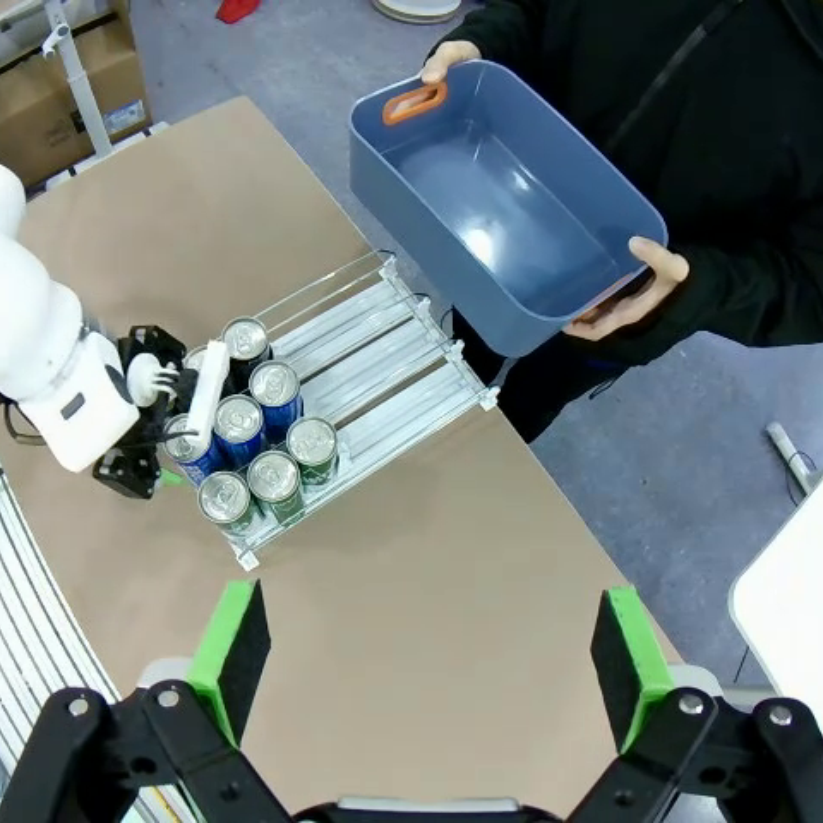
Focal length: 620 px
Input: If the camera pans right, will the blue-and-white can @ x=239, y=419 drift toward the middle of the frame?
[A] no [B] yes
Output: A
Input: With the gripper at the image centre, which of its sides is less likely to bump the green can @ x=273, y=472, left or right?
[A] right [B] left
Output: A
